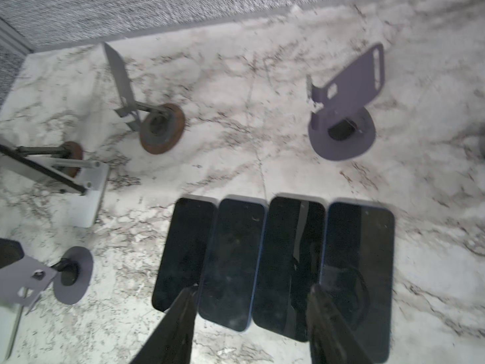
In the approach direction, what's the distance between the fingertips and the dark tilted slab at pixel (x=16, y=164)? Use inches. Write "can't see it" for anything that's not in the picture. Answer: ~8.4 inches
